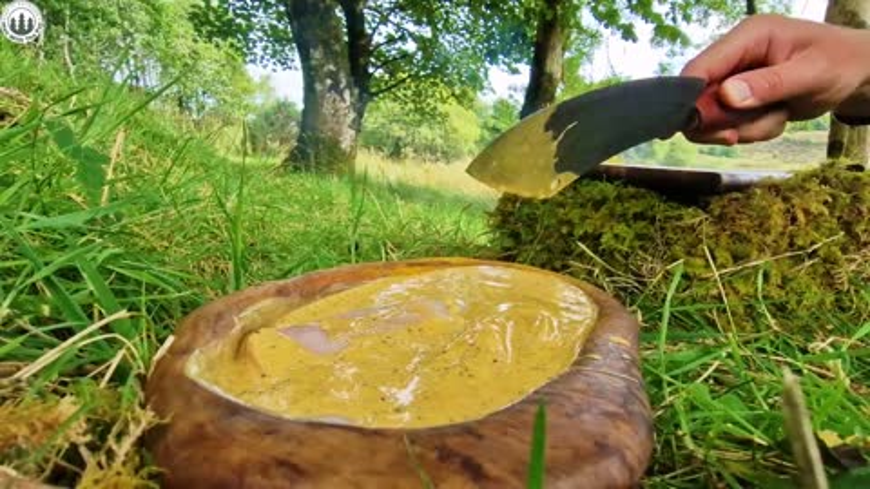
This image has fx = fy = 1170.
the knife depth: 77 centimeters.
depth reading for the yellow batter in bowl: 60 centimeters.
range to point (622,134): 77 centimeters.
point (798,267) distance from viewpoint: 82 centimeters.
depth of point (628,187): 88 centimeters.
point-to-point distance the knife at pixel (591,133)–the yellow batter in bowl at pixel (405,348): 24 centimeters.
